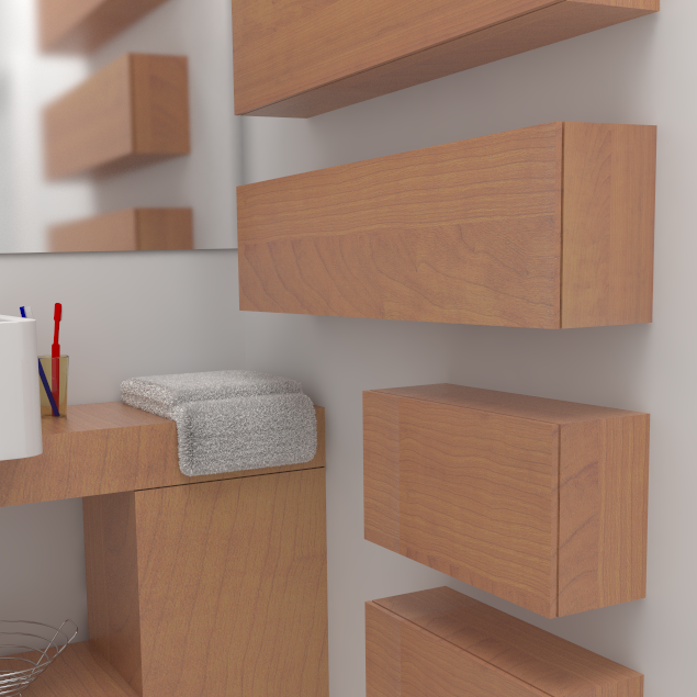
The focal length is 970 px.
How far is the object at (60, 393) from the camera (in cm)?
196.7
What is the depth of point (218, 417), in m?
1.988
